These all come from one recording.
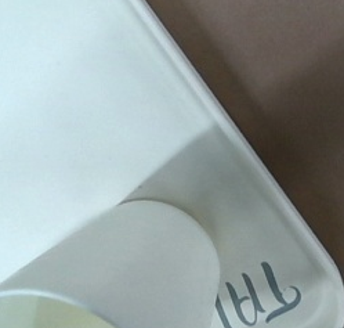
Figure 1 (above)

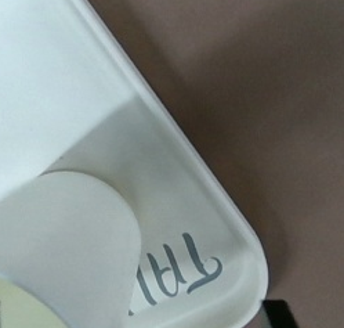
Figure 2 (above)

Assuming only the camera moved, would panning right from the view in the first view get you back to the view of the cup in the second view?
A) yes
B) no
A) yes
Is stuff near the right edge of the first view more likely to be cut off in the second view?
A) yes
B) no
B) no
